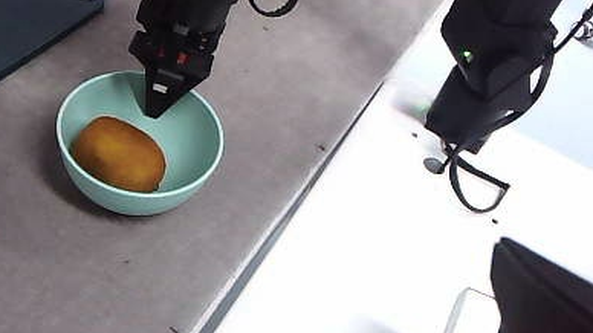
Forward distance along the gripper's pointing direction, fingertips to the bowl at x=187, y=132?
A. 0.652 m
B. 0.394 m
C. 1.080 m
B. 0.394 m
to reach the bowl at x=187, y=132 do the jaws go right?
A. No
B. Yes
A. No
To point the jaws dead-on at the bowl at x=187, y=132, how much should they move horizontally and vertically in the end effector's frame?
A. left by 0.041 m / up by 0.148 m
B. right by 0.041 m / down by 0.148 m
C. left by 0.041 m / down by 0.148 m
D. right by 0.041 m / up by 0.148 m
C. left by 0.041 m / down by 0.148 m
